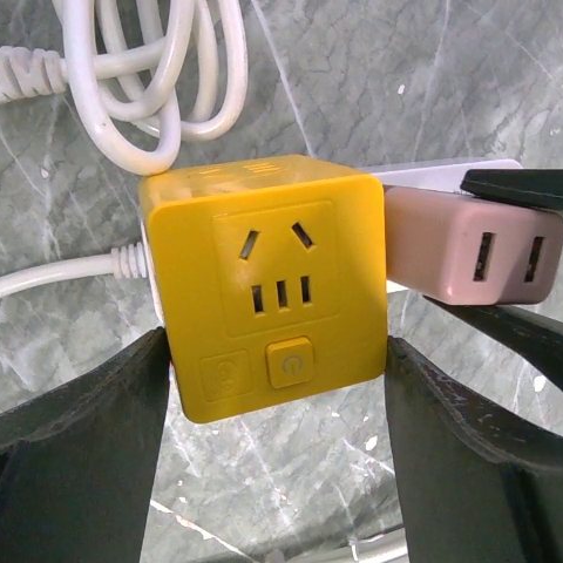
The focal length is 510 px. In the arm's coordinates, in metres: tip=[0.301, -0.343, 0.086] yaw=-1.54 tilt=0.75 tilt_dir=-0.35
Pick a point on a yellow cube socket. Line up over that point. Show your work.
Yellow cube socket: at (266, 228)
Spot straight below the gripper: (280, 344)
Gap right in the image ~ -0.009 m
Gap up in the image ~ 0.035 m
Image right, in the arm's axes = (cos(yaw), sin(yaw)) = (cos(-1.54), sin(-1.54)) = (0.031, -1.000)
Image up, in the arm's axes = (-sin(yaw), cos(yaw)) = (1.000, 0.031)
Move = gap right * image right + gap up * image up = -0.009 * (0.031, -1.000) + 0.035 * (1.000, 0.031) = (0.035, 0.010) m
Target = tip + move = (0.301, -0.343) + (0.035, 0.010) = (0.336, -0.333) m
Length of the move = sqrt(0.035**2 + 0.010**2) = 0.036 m
Lined up before the move (within 0.02 m)? 0.036 >= 0.02, so no
